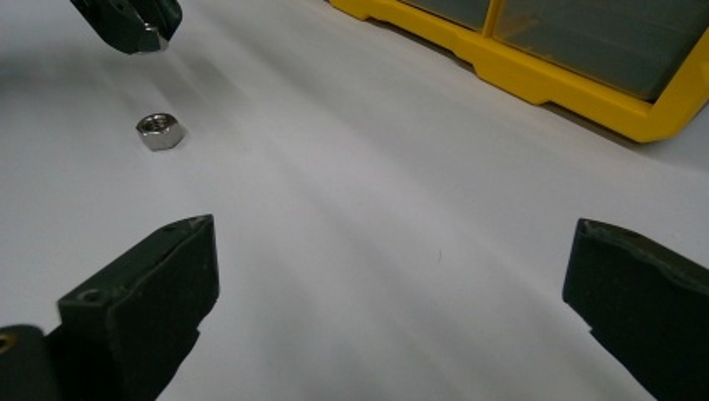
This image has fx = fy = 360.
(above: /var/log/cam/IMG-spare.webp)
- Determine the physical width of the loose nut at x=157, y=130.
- I'd put it at 2.3 cm.
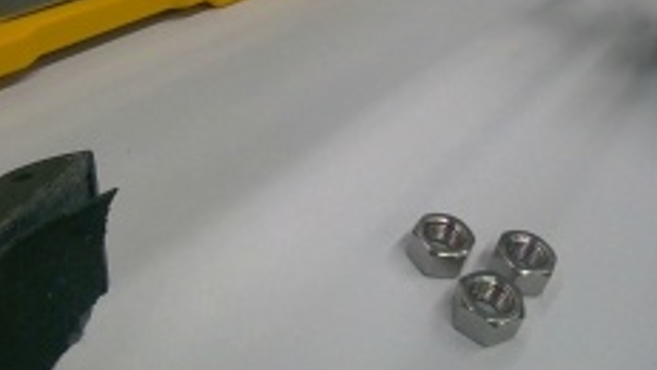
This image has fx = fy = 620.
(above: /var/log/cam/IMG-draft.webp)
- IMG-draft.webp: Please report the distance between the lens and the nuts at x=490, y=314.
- Depth: 19.6 cm.
